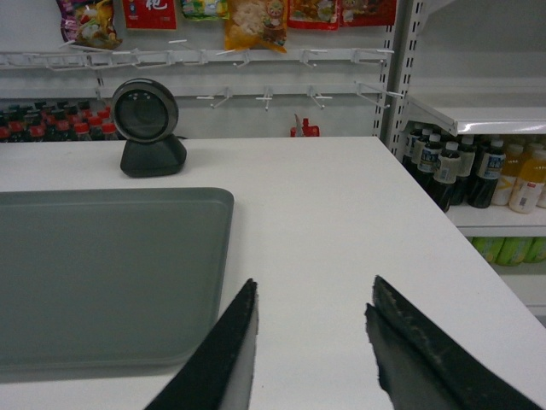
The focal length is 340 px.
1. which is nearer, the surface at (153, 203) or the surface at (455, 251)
The surface at (455, 251)
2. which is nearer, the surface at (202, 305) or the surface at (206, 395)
The surface at (206, 395)
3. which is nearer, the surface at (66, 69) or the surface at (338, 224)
The surface at (338, 224)
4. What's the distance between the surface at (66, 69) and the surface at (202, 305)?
107.6 cm
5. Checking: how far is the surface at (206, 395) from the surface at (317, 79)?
112.7 cm
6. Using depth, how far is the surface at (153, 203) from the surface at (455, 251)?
36.8 cm
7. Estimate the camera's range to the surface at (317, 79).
108.2 cm
